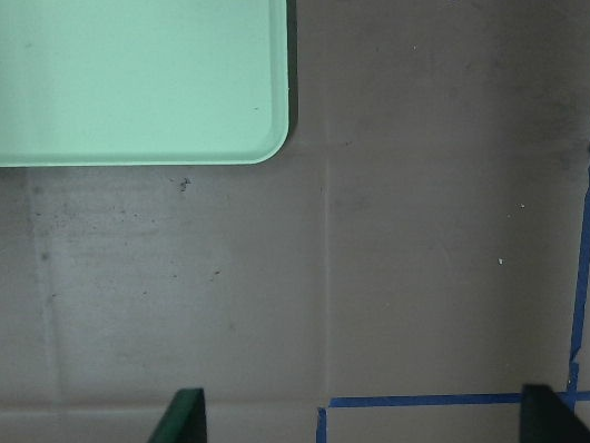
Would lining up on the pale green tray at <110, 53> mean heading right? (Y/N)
N

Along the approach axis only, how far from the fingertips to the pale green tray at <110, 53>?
26.7 cm

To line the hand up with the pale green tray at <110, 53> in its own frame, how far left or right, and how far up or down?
left: 18.3 cm, then up: 15.9 cm

